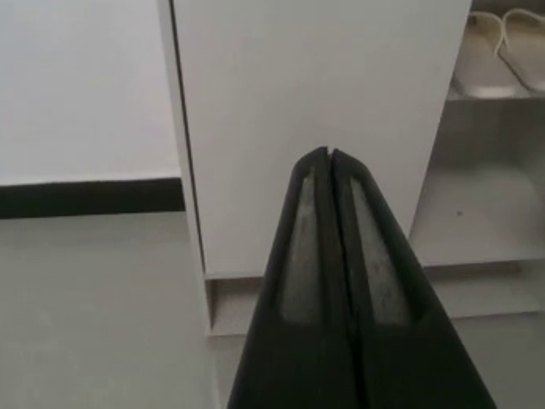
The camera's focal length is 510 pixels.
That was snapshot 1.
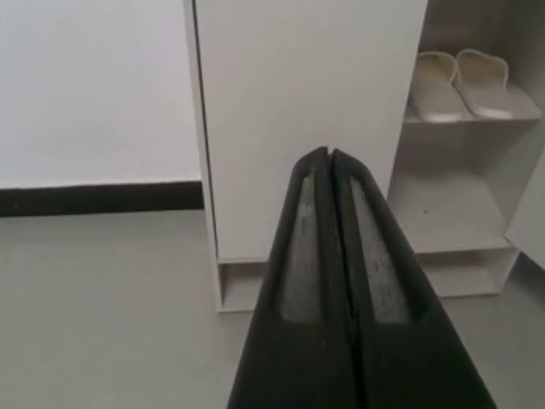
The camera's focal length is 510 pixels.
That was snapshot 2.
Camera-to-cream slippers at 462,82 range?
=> Estimated at 32.7 inches.
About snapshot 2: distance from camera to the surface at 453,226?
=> Roughly 36.6 inches from the viewpoint.
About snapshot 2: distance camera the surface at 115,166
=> That's 41.5 inches.
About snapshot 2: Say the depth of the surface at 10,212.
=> It's roughly 43.4 inches from the lens.
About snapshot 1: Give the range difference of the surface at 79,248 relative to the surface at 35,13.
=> Around 7.6 inches, I think.
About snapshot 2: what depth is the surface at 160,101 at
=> Close to 37.8 inches.
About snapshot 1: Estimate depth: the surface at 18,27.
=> 28.1 inches.
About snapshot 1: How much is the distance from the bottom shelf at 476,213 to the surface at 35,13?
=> Somewhere around 27.5 inches.
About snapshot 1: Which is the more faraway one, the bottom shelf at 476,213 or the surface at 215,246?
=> The bottom shelf at 476,213.
